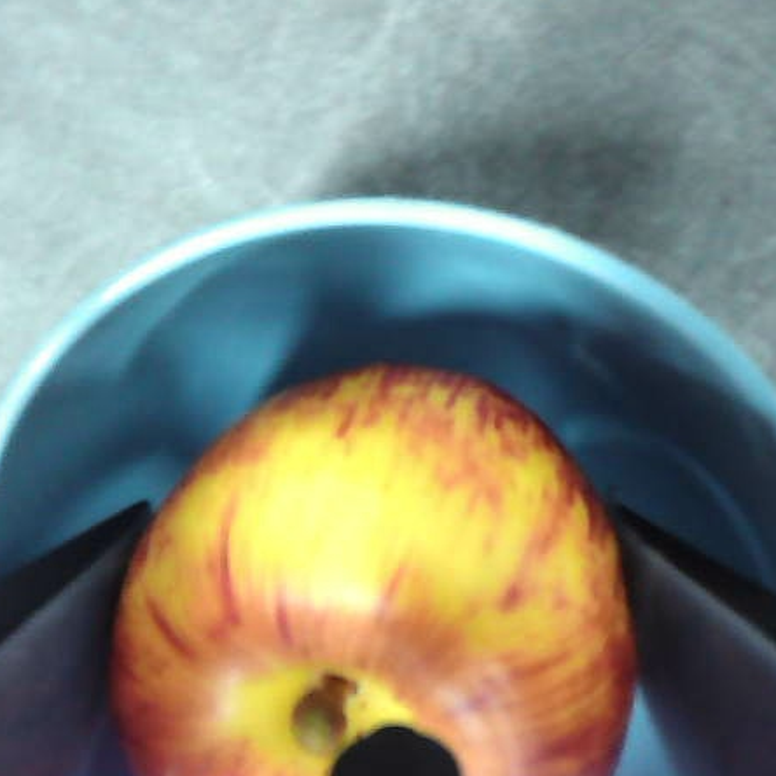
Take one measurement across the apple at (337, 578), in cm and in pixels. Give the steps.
Actual span ~ 6.5 cm
Edge pixels: (126, 578), (621, 578)
Span in the image = 621 - 126 = 495 px
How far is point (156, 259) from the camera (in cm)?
9.9
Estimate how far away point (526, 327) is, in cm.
14.1
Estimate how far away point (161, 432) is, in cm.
14.6
